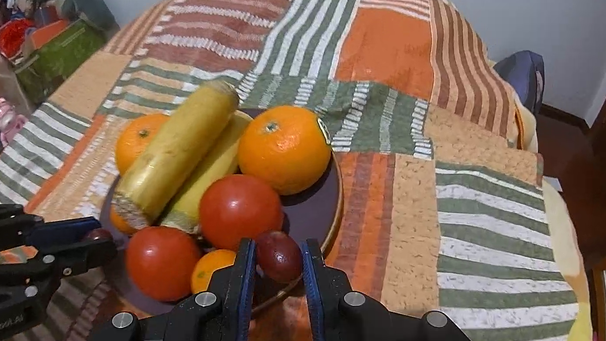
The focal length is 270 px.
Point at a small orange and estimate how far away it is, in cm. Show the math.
Location: (284, 147)
Endpoints: (248, 125), (325, 169)
Size in pixels = sqrt((325 - 248)^2 + (169 - 125)^2) = 89 px
Real size: about 5.8 cm
Distance = focal length * real size / size in pixels = 270 * 5.8 / 89 = 17.6 cm
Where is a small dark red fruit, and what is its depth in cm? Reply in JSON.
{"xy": [279, 258], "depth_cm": 10.5}
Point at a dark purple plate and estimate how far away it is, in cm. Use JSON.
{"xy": [314, 213], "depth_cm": 16.9}
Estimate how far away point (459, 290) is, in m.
0.123
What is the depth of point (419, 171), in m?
0.189
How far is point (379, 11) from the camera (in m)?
0.330
